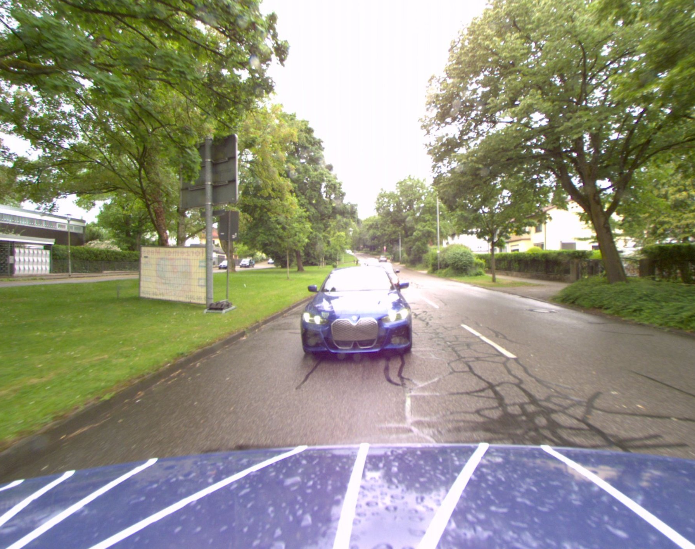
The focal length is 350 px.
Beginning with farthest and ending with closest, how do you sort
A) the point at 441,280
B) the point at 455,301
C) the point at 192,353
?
1. the point at 441,280
2. the point at 455,301
3. the point at 192,353

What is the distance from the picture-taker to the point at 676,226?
17212 mm

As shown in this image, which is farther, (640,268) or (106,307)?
(640,268)

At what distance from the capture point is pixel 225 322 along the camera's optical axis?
9272 millimetres

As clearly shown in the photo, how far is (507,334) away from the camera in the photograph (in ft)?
24.4

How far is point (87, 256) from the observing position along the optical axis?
35.4 meters

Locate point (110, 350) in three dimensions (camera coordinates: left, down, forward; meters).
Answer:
(4.11, 1.32, 6.44)

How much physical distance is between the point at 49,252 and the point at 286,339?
33.3 meters

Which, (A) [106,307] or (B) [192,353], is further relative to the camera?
(A) [106,307]

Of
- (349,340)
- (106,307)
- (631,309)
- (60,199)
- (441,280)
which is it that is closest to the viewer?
(349,340)

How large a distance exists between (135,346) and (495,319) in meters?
8.34

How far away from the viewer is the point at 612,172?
38.2ft

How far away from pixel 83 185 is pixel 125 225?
30.9 metres

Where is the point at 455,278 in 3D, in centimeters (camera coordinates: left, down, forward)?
(-865, 26, 2740)

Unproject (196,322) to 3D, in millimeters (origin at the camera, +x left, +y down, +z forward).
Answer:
(3753, 1201, 9113)

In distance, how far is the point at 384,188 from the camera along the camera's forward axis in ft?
179

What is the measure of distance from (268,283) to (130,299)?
9.34 meters

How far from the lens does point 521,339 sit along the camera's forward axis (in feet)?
23.1

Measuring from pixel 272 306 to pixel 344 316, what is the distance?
7223 mm

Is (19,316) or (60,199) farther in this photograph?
(60,199)

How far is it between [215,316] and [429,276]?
77.9ft

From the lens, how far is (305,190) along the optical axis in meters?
35.7

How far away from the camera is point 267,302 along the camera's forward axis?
13.3 m
